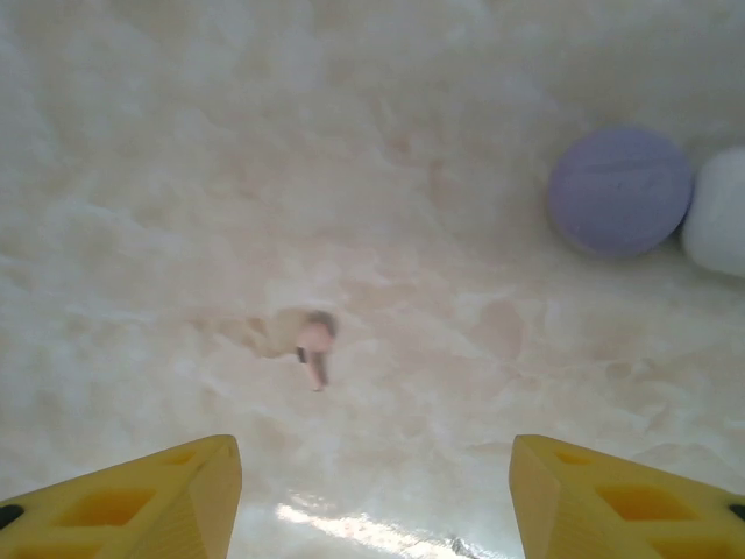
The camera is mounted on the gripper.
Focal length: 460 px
Operator: Left or right in the image: which way should the white case @ 717,213 be moved to line up with the gripper?
Robot: Left
Operator: Is the hand placed to the left of the closed purple case @ 621,191?
Robot: Yes
Operator: Quick check: if the gripper pushes 12 centimeters straight ahead, do the fingertips stop short of the white case @ 717,213?
Robot: No
Operator: Would 8 centimeters of travel straight ahead put the fingertips short of the closed purple case @ 621,191?
Robot: Yes
